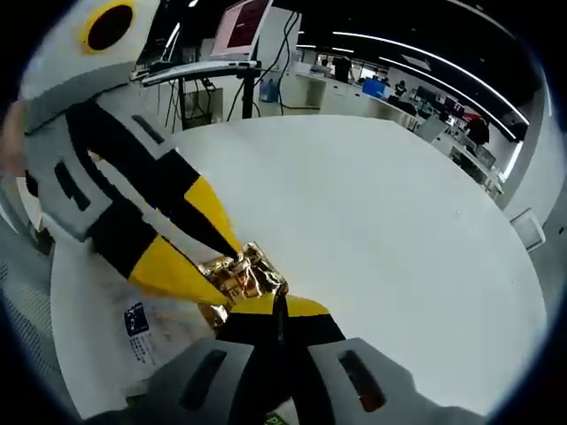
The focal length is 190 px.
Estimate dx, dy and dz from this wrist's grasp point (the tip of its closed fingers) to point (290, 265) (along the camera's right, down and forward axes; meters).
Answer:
(-0.004, -0.014, 0.018)

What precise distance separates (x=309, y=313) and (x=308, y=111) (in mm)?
3678

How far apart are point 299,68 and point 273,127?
3.311 metres

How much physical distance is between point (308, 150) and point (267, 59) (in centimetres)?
403.3

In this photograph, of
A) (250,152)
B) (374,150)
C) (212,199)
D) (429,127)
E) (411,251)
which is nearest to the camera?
(212,199)

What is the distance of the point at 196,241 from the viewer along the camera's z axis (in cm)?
14.9

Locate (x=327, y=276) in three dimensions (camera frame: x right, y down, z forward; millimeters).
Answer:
(37, 51, 141)

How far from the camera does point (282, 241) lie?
0.162 m

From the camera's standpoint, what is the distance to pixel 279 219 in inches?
7.08

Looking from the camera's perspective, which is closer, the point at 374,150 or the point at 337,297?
the point at 337,297

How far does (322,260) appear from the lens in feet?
0.498

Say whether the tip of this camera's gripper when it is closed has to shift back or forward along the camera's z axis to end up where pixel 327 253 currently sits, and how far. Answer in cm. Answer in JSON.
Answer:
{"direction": "forward", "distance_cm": 3.0}

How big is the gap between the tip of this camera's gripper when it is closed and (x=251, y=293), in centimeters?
3.3

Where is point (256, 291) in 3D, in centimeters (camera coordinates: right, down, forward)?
(-1.8, 5.7, 12.6)

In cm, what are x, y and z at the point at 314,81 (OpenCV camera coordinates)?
(62.8, -243.1, 280.7)

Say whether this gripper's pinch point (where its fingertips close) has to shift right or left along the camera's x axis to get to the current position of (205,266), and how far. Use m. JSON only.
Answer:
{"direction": "left", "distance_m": 0.069}

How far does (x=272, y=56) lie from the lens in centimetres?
279.6

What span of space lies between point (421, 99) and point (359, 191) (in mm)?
5466

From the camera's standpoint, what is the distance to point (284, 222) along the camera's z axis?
0.581 feet

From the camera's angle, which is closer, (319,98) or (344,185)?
(344,185)

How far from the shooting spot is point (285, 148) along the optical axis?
0.291 m

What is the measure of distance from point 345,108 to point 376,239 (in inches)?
102.23

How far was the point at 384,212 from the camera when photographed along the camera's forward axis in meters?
0.209

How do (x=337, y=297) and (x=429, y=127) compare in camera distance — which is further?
(x=429, y=127)

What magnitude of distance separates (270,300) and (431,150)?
825mm

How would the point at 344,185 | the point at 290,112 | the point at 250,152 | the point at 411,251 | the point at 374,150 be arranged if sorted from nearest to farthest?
the point at 411,251 < the point at 344,185 < the point at 250,152 < the point at 374,150 < the point at 290,112

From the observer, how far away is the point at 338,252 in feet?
0.523
